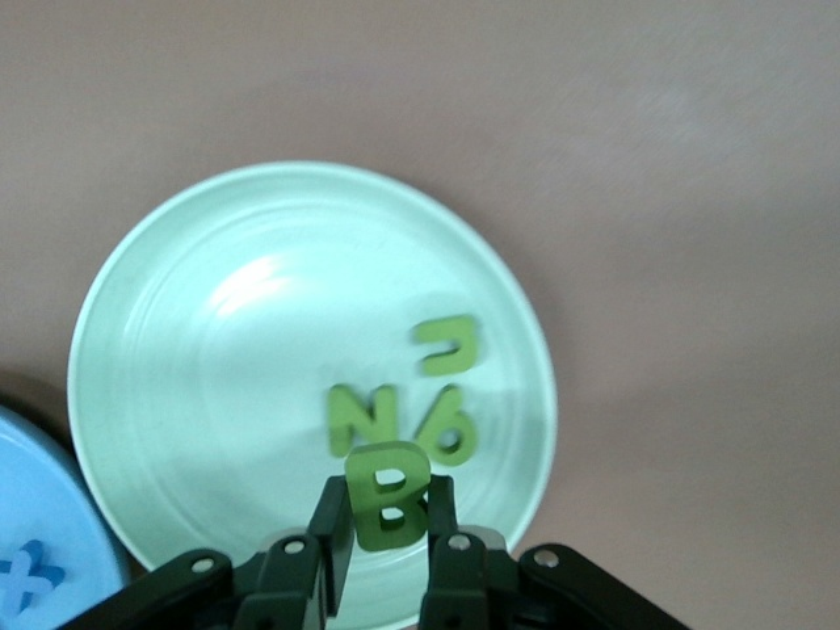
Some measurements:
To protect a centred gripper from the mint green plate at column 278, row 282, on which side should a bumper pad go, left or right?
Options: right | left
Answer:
left
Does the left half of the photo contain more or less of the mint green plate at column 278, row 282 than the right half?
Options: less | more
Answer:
more
